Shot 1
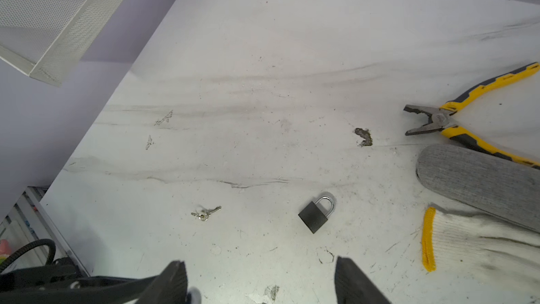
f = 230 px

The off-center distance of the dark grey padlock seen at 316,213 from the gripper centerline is 3.4in to the right.
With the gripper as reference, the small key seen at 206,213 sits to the left.
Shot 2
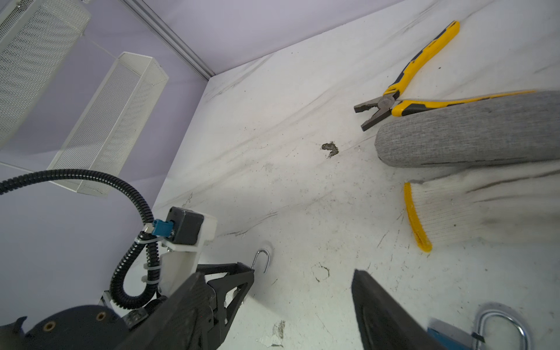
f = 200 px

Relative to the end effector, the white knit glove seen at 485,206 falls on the right.
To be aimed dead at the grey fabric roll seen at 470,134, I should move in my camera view up.
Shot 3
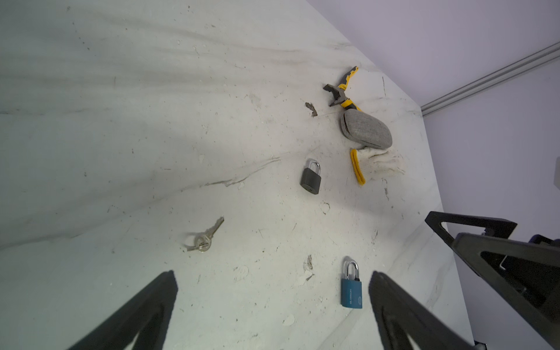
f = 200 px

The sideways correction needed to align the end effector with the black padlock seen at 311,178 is 2.3in to the right.
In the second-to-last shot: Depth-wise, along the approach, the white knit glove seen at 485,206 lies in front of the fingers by 3.2in.
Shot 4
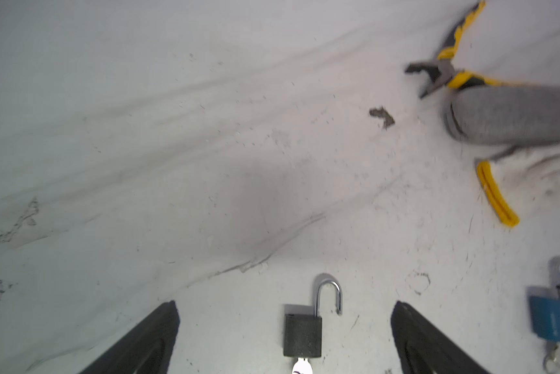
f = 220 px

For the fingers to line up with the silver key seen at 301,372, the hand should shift 0.5in to the right.
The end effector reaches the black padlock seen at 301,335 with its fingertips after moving 0.5in to the right, 3.6in down and 2.0in forward.
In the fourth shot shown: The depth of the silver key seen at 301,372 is 7.2in.
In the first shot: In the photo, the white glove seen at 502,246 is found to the right of the gripper.
